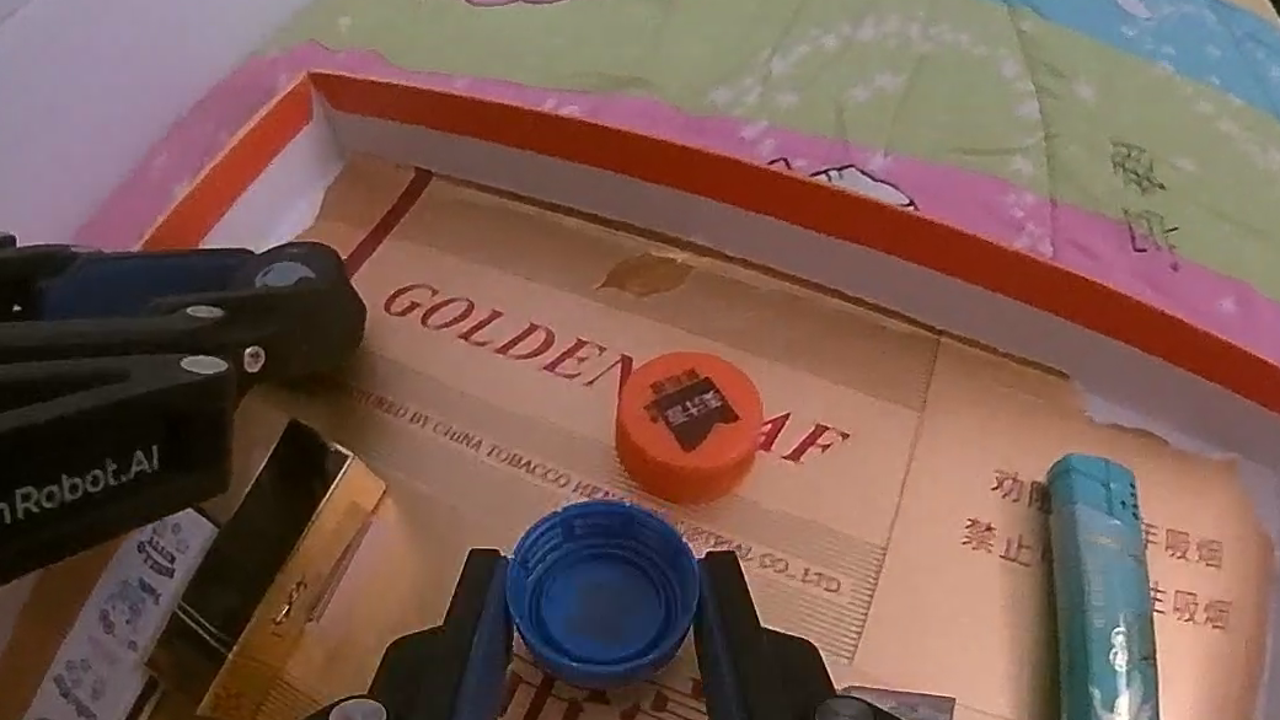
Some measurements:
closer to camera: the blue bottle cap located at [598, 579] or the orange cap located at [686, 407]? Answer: the blue bottle cap
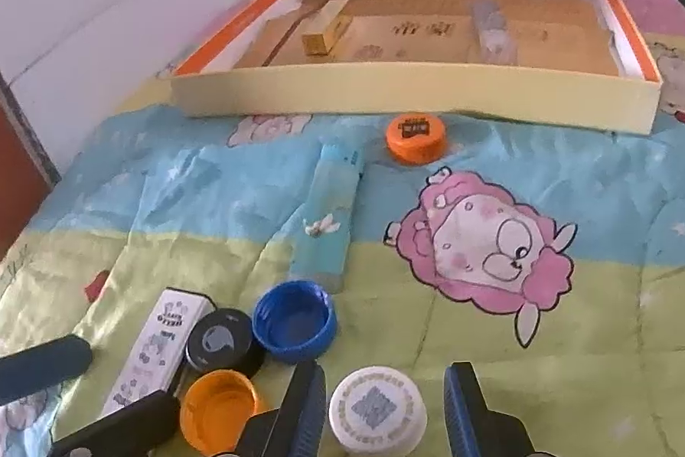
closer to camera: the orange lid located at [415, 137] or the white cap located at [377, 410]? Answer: the white cap
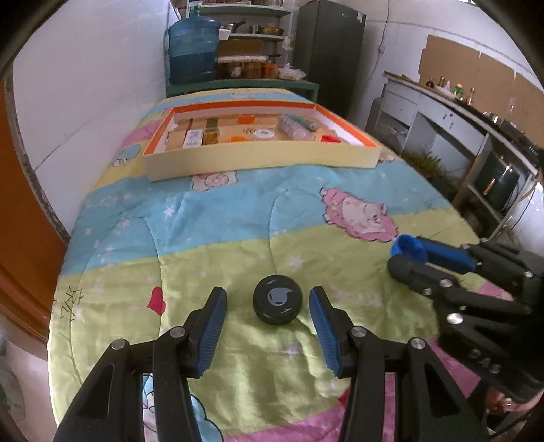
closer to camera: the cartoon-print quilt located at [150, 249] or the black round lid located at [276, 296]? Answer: the black round lid
